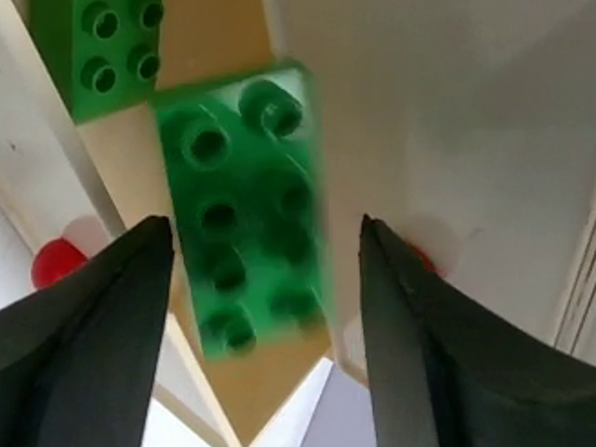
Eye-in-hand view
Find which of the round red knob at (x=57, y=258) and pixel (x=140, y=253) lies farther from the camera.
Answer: round red knob at (x=57, y=258)
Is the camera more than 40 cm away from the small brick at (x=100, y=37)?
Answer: no
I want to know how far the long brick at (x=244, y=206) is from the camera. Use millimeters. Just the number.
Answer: 138
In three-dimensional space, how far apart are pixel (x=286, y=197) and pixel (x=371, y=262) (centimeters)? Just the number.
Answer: 2
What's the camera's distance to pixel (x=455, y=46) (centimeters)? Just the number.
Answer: 12
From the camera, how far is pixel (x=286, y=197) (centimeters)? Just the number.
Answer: 14
